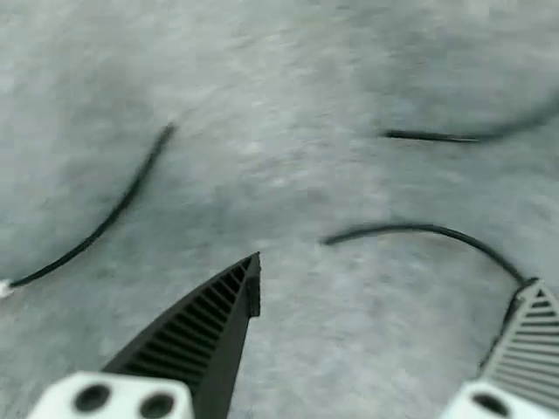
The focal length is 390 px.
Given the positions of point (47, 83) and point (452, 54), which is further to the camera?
point (47, 83)

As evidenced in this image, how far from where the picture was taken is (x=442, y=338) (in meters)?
0.179

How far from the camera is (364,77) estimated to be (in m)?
0.206

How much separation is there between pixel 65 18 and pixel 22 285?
0.163 meters

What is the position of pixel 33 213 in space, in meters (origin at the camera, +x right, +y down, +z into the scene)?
(-0.140, 0.002, 0.226)

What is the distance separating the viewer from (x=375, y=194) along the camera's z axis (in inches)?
7.65

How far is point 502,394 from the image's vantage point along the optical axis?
0.067 meters

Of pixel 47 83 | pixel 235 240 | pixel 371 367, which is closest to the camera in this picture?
pixel 371 367

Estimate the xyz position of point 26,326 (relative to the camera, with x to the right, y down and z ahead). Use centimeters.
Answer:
(-13.8, 6.4, 21.6)

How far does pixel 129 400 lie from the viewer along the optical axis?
0.070m

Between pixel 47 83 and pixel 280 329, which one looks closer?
pixel 280 329

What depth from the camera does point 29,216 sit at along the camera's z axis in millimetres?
226

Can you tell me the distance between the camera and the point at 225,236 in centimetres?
20.3

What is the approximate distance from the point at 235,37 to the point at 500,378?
0.206m

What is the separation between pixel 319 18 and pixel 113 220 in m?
0.157

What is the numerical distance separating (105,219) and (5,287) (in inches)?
2.50

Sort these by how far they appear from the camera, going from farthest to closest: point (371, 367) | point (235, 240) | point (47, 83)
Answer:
point (47, 83) → point (235, 240) → point (371, 367)

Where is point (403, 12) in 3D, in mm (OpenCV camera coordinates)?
(66, -104, 209)

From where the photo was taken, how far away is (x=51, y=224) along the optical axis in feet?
0.730

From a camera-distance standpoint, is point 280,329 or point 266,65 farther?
point 266,65

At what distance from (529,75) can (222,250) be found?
17.5 centimetres

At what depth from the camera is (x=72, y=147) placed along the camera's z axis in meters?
0.229

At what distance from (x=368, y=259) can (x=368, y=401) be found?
2.51 inches
